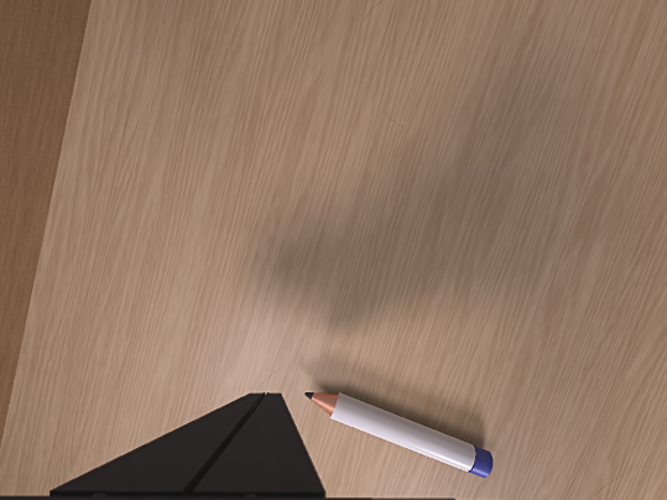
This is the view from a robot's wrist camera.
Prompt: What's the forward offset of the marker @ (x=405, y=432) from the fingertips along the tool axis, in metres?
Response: Close to 0.053 m.

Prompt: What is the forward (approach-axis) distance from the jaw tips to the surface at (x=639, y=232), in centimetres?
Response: The surface at (x=639, y=232): 6.4 cm.

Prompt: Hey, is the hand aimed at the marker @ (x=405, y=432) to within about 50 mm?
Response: no

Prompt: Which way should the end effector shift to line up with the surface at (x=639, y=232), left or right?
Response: The answer is right.

